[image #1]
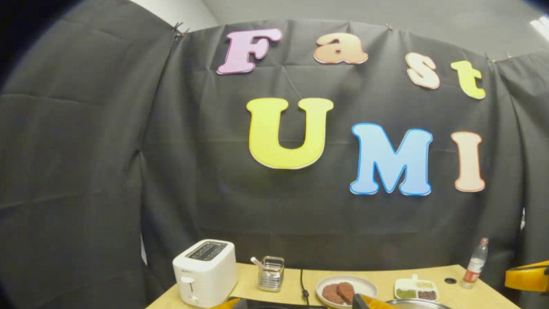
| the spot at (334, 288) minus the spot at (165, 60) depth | -483 millimeters. |
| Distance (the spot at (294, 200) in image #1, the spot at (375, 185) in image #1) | 357 millimeters. |
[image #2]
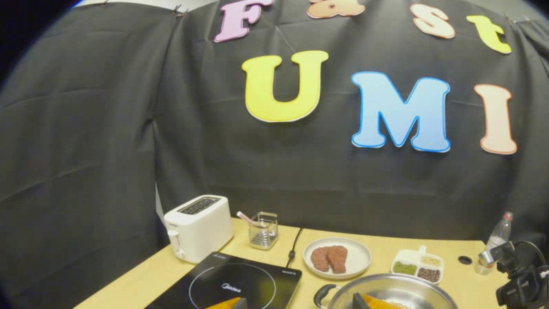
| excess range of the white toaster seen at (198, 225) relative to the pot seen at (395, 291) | 245 millimeters. |
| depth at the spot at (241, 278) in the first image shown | 725 millimeters. |
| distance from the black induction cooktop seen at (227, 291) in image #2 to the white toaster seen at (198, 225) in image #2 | 262 millimeters. |
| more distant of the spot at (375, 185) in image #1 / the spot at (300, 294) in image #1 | The spot at (375, 185) in image #1. |
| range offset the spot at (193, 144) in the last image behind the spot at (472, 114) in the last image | 441 millimeters. |
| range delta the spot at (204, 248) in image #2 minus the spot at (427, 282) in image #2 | 280 millimeters. |
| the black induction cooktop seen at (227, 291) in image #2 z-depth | 425 millimeters. |
